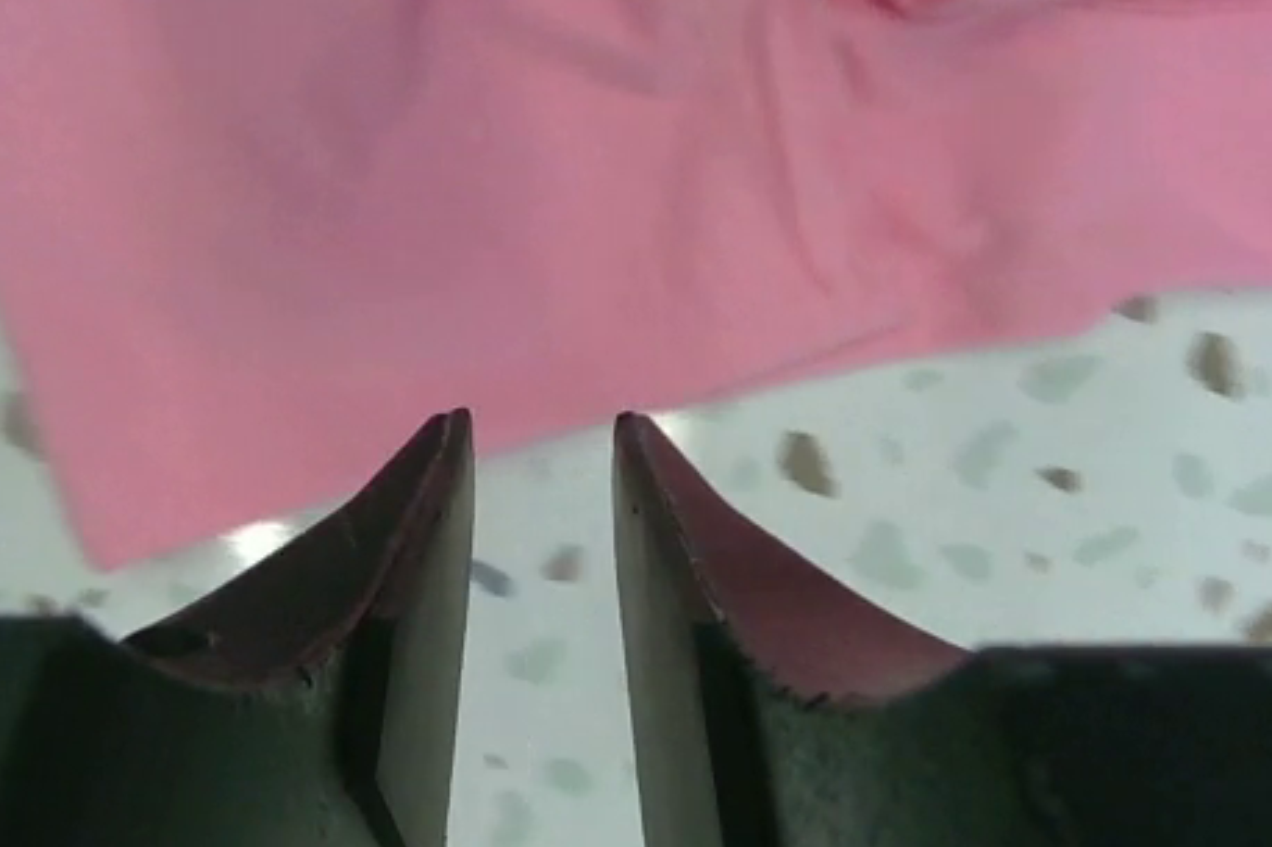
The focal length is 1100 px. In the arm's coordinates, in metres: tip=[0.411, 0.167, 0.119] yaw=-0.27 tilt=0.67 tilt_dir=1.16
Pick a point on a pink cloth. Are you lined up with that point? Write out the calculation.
Pink cloth: at (401, 62)
Spot straight below the gripper: (493, 287)
Gap right in the picture ≈ -0.019 m
Gap up in the picture ≈ 0.052 m
Picture right, in the arm's axes = (cos(yaw), sin(yaw)) = (cos(-0.27), sin(-0.27)) = (0.964, -0.267)
Picture up, in the arm's axes = (-sin(yaw), cos(yaw)) = (0.267, 0.964)
Move = gap right * picture right + gap up * picture up = -0.019 * (0.964, -0.267) + 0.052 * (0.267, 0.964) = (-0.004, 0.055) m
New position = tip + move = (0.411, 0.167) + (-0.004, 0.055) = (0.407, 0.222) m
Length of the move = sqrt((-0.004)^2 + 0.055^2) = 0.055 m
Lined up (within 0.02 m)? 0.055 >= 0.02, so no
